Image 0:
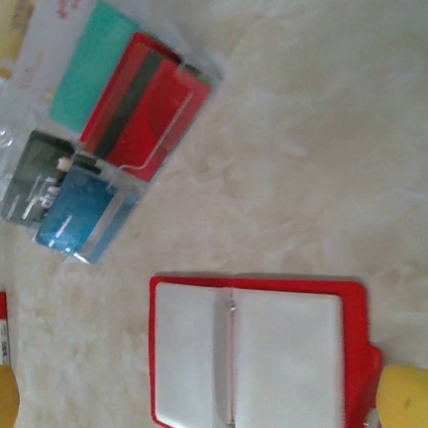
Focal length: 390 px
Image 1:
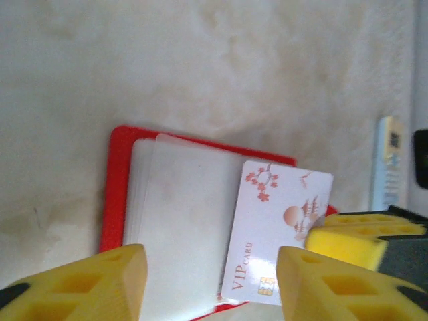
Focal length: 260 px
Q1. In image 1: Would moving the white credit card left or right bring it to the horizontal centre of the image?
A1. left

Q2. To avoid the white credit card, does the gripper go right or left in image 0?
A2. right

